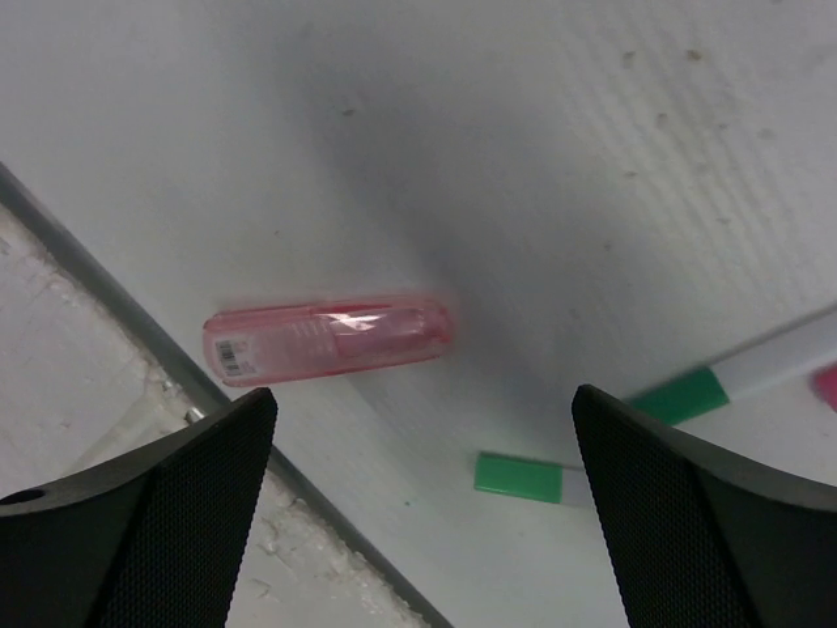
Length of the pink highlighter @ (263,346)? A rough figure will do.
It's about 9 centimeters long.

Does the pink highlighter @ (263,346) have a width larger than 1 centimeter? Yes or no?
yes

